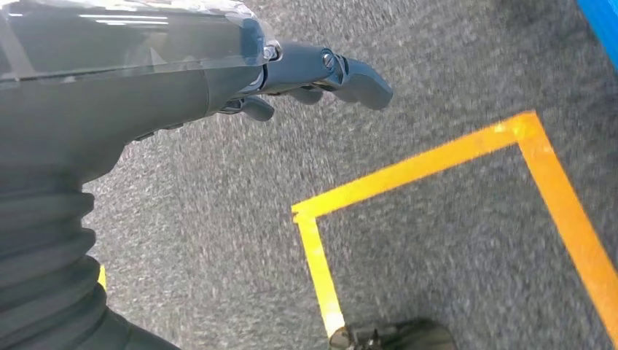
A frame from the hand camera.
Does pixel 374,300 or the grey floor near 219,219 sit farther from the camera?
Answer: the grey floor near 219,219
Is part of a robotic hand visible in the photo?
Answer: Yes, it is.
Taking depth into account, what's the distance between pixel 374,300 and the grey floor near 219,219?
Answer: 106 mm
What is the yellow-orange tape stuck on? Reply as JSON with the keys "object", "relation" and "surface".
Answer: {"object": "yellow-orange tape", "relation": "on", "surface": "grey carpet"}
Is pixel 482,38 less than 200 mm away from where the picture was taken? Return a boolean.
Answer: true
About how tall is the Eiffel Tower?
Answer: The Eiffel Tower is about 330 metres tall.
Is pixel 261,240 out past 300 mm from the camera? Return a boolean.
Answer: false
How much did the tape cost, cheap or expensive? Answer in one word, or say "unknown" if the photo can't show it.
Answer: Unknown
